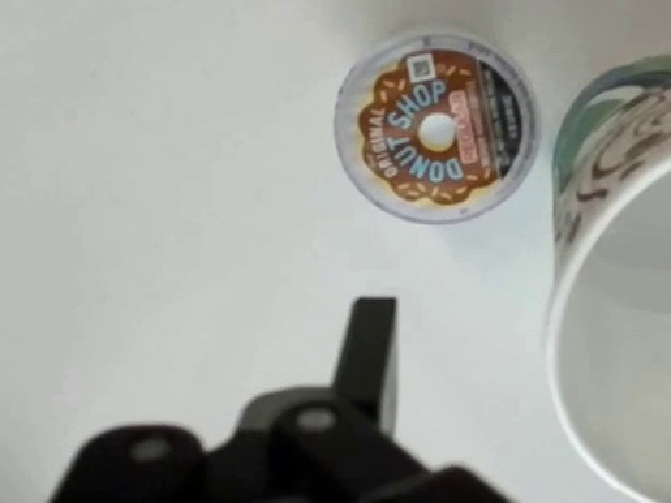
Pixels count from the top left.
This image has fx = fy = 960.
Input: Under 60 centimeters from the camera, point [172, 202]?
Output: yes
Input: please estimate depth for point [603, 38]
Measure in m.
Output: around 0.265 meters
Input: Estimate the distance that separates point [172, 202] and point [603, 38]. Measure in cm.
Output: around 13.7 centimeters
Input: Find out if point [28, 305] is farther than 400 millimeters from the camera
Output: no
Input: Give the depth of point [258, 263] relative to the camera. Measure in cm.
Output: around 30.4 centimeters
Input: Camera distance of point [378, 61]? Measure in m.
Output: around 0.227 meters
